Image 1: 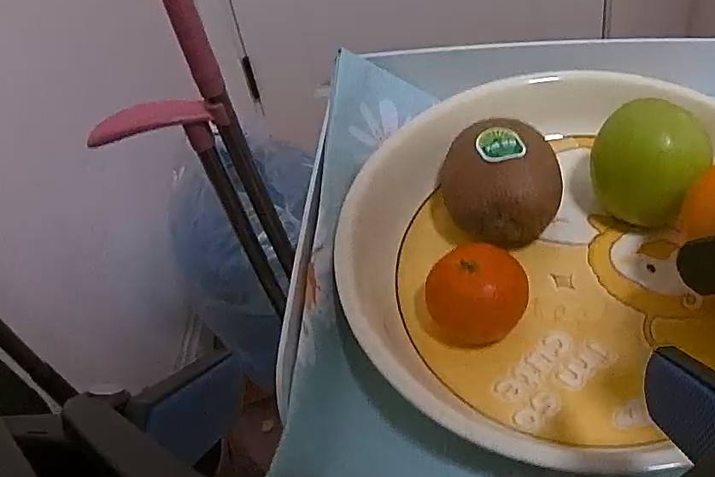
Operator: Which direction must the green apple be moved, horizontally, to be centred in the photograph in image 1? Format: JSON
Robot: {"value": "left"}
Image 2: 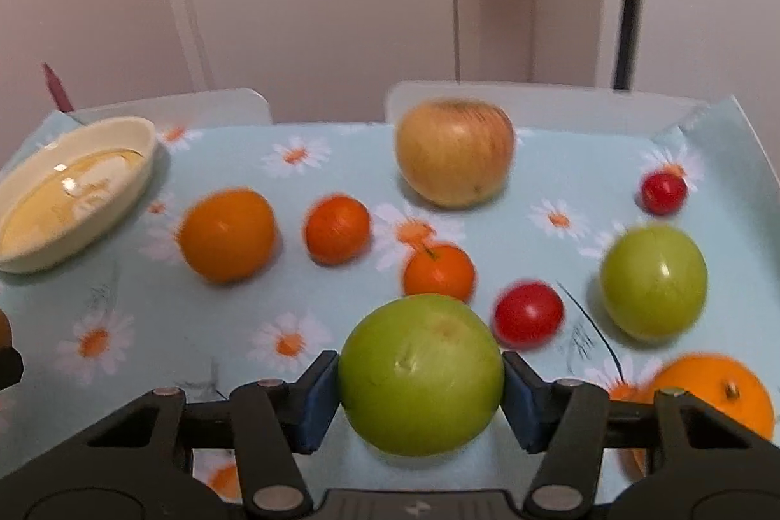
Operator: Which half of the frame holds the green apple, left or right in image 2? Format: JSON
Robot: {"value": "right"}
